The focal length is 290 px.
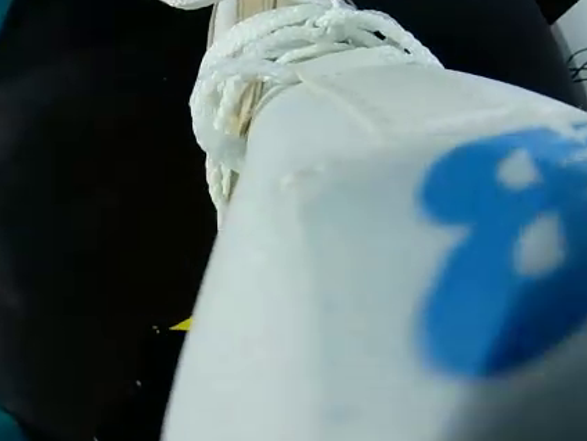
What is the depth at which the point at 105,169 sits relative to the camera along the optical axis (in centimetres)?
15.8

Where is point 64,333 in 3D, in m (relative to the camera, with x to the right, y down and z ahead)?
(-0.161, 0.089, 0.154)

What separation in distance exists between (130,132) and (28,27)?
0.201 metres

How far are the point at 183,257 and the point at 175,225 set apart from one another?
0.76 inches

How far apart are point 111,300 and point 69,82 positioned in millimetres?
164

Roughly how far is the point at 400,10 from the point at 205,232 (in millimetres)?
217

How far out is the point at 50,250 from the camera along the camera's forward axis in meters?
0.154

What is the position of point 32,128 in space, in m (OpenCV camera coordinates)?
(-0.201, -0.066, 0.151)

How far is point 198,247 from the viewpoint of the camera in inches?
6.41

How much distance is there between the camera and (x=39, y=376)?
0.491 feet

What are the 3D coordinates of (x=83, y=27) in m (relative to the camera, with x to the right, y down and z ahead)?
(-0.168, -0.156, 0.154)

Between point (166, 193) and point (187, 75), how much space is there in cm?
7.8

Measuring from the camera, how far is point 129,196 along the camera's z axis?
15.9 centimetres

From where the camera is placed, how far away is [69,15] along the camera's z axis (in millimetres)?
152

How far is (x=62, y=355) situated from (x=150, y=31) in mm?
254

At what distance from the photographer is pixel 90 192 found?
0.157 m

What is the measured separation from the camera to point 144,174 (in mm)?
160

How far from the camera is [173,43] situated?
0.161m
